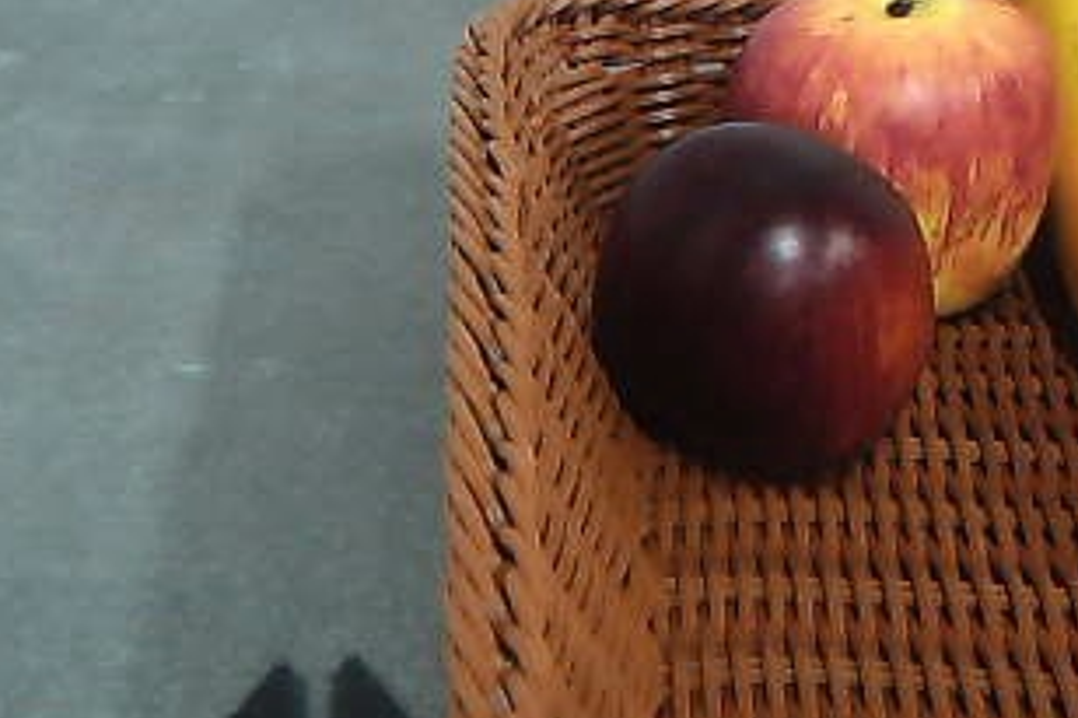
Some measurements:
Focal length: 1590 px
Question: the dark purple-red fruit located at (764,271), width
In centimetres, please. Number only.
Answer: 6.2

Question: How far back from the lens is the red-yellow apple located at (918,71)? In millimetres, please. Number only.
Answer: 320

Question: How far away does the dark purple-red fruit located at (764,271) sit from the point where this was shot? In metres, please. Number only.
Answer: 0.286

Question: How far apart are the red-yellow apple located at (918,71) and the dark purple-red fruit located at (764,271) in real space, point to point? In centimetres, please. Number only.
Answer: 6.7

